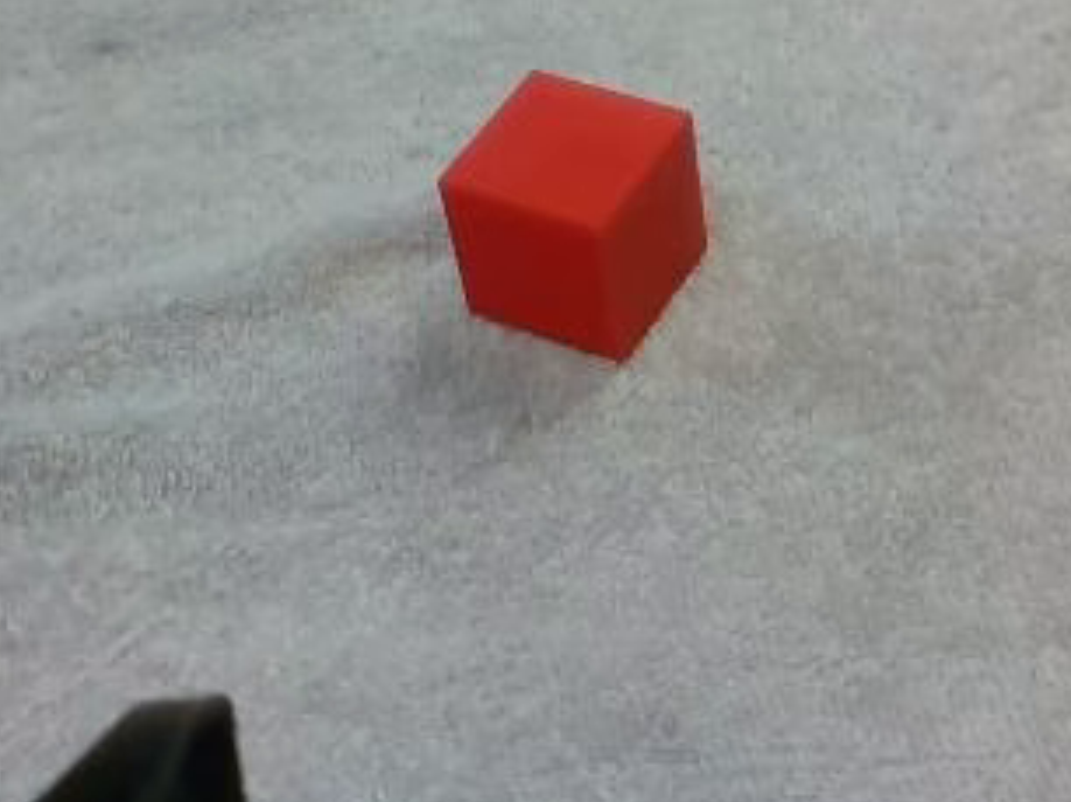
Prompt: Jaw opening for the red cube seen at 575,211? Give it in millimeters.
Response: 59 mm

